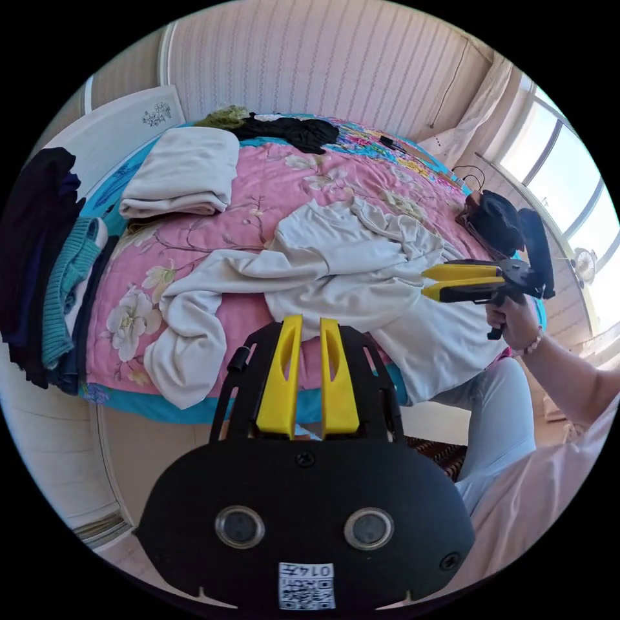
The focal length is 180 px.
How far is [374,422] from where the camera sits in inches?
2.42

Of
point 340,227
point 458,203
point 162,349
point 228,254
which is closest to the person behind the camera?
point 162,349

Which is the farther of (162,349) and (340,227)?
(340,227)

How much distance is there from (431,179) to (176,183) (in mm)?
1263

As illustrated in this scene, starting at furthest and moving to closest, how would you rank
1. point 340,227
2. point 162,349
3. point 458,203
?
point 458,203
point 340,227
point 162,349

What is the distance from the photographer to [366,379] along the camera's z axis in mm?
78

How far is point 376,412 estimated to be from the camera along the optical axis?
65 millimetres

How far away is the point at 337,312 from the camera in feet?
0.965

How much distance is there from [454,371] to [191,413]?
55.5 cm

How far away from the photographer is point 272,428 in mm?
60

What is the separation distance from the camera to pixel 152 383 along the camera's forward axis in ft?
0.723

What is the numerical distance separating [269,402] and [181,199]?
437 millimetres

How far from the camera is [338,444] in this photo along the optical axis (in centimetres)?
5.0

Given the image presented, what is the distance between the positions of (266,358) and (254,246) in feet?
0.972

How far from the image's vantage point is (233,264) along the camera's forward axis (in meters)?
0.273

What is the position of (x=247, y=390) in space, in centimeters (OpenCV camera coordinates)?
(-2.7, 3.1, 7.2)

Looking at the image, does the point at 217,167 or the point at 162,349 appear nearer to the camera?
the point at 162,349

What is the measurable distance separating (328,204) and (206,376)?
464mm

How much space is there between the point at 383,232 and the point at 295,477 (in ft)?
1.547

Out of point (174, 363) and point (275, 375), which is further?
point (174, 363)

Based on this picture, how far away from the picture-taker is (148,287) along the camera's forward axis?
0.826 ft

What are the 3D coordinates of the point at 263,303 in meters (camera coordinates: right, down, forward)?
(-0.078, -0.023, 0.289)

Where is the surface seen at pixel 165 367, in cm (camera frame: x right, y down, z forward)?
(-19.8, 6.7, 19.4)
